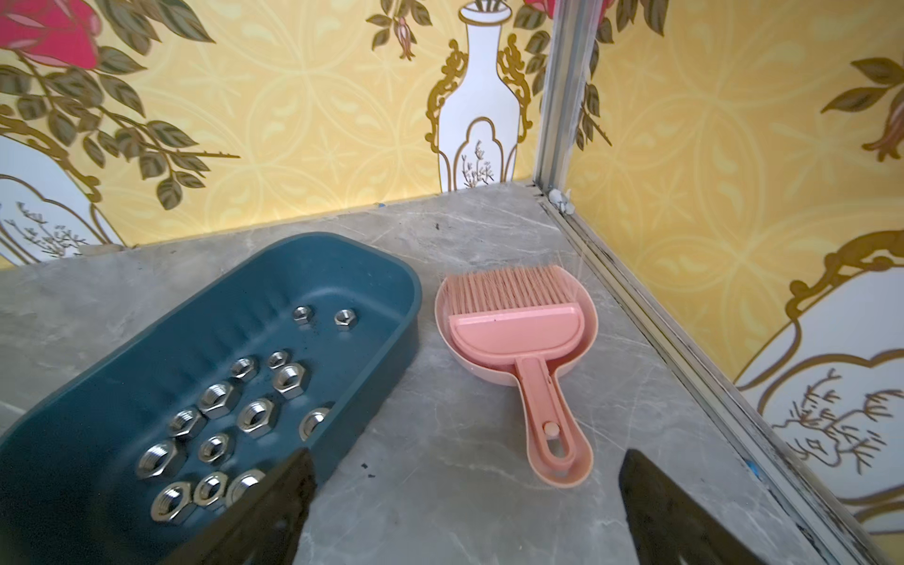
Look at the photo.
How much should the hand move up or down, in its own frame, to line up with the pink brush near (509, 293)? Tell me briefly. Go 6.4 cm down.
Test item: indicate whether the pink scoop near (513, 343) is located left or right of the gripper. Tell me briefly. The pink scoop near (513, 343) lies to the gripper's right.
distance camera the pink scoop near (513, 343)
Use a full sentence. The pink scoop near (513, 343) is at a depth of 27.5 cm.
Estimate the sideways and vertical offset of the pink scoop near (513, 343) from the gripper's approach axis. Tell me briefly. It's 4.7 cm right and 7.8 cm down.
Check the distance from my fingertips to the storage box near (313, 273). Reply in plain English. Straight-line range from the fingertips to the storage box near (313, 273): 28.1 cm.
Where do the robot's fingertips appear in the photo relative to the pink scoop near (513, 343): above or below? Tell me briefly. In the photo, the robot's fingertips are below the pink scoop near (513, 343).
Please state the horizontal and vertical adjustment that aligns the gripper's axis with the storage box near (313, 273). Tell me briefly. You'd move 15.1 cm left and 4.9 cm down.
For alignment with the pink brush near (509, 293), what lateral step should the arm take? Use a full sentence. The left-right offset of the pink brush near (509, 293) with respect to the end effector is 5.0 cm right.
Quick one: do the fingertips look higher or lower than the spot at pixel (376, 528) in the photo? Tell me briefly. In the photo, the fingertips appear higher than the spot at pixel (376, 528).
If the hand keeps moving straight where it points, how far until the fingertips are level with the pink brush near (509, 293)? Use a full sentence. For the fingertips to be even with the pink brush near (509, 293), the arm must advance 22.1 cm.
